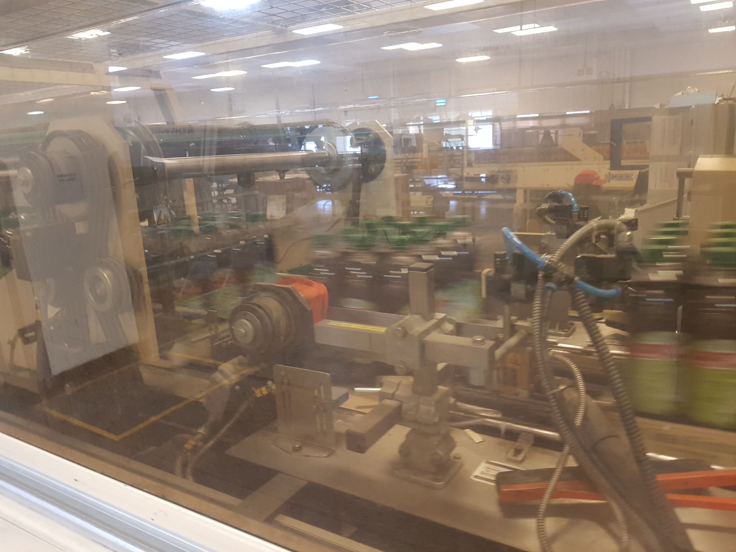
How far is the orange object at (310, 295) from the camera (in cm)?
126.2
